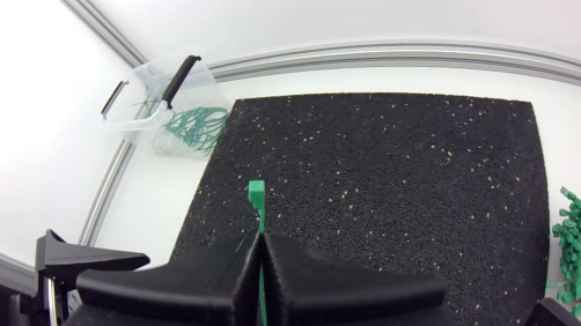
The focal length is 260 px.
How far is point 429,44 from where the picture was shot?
1.343 ft

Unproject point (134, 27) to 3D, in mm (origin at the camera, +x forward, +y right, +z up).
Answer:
(576, -429, 390)

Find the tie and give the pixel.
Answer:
(257,192)

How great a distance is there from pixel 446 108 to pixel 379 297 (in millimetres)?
417

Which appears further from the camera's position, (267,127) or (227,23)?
(227,23)

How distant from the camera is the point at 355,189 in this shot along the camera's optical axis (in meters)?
0.365

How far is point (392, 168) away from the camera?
0.358 meters

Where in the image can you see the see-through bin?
(155, 86)

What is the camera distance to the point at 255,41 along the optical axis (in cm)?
56.5

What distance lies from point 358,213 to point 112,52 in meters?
0.789

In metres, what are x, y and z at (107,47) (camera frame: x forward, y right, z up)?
(0.590, -0.538, 0.351)

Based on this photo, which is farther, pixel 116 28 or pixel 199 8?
pixel 116 28

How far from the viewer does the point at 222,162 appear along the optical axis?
1.616 feet

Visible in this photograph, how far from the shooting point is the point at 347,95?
17.89 inches

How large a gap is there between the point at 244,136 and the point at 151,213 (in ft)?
0.914

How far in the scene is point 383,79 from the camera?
0.458 metres

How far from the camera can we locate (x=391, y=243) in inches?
12.19

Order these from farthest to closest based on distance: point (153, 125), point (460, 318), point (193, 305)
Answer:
point (153, 125) → point (460, 318) → point (193, 305)

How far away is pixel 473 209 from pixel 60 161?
885 mm
